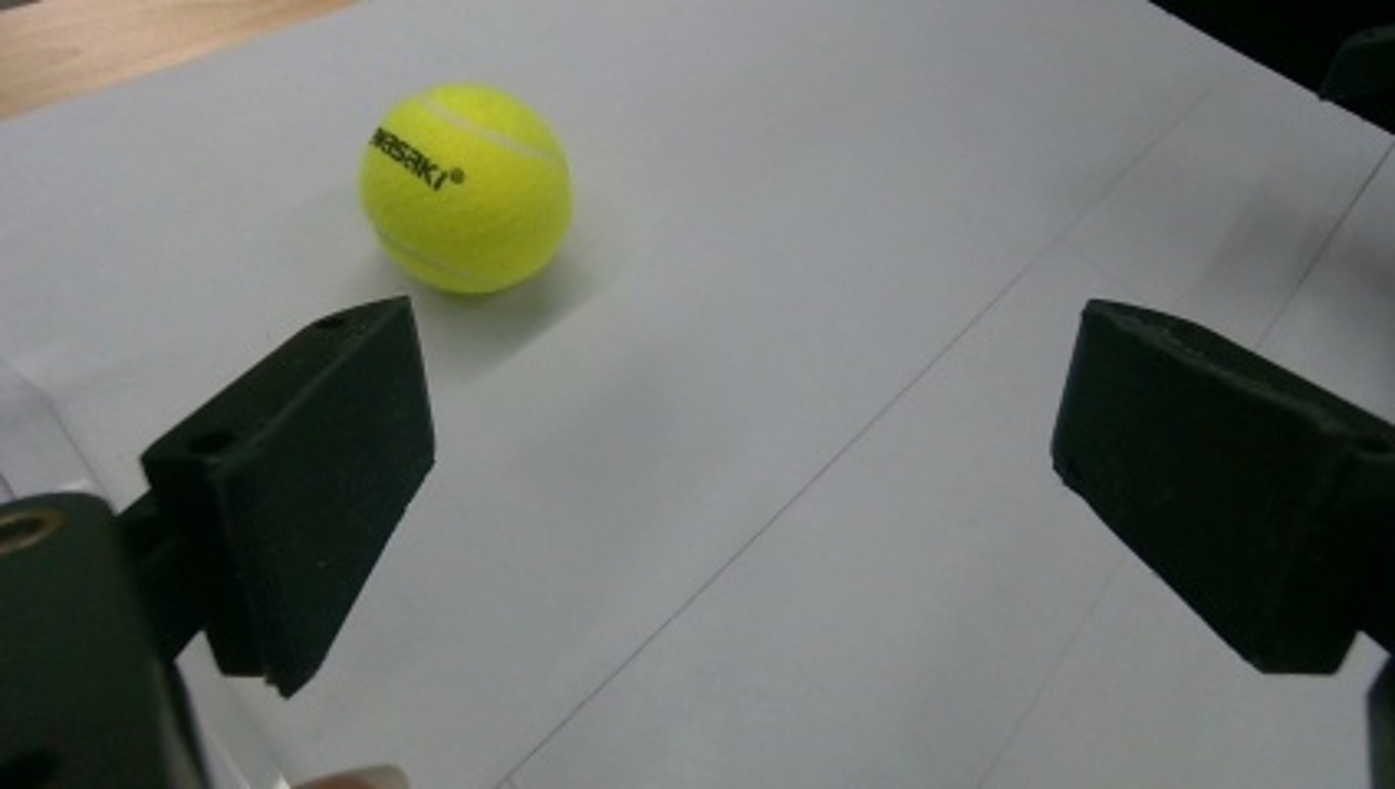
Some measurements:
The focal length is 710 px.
Input: In the real world, how wide is the tennis ball, in cm? Answer in JSON.
Output: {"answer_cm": 6.2}
Input: How far is the tennis ball from where the picture was taken, in cm? Answer in JSON.
Output: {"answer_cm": 20.5}
